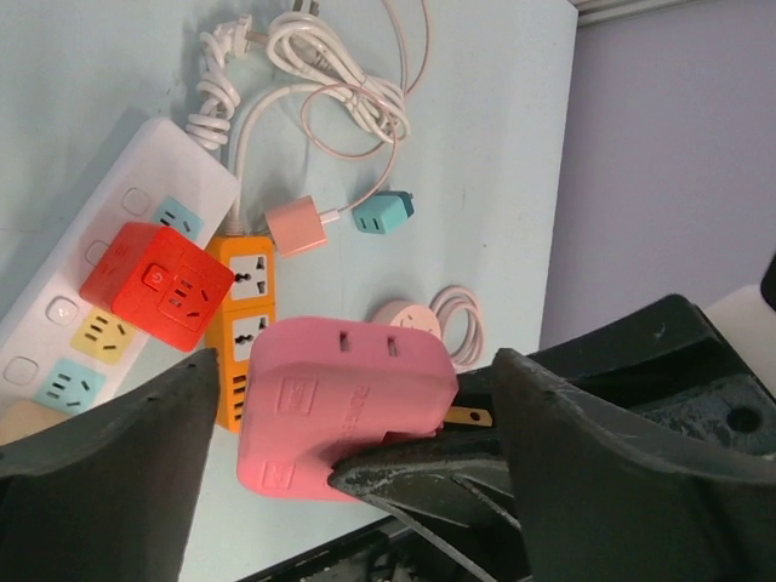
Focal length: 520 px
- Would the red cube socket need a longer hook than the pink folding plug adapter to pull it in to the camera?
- yes
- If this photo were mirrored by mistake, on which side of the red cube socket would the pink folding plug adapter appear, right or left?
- left
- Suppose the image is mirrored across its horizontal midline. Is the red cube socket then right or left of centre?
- left
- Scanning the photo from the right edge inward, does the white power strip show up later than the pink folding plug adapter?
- yes
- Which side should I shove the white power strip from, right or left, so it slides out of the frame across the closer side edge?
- right
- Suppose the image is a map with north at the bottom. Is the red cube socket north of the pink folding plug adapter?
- no
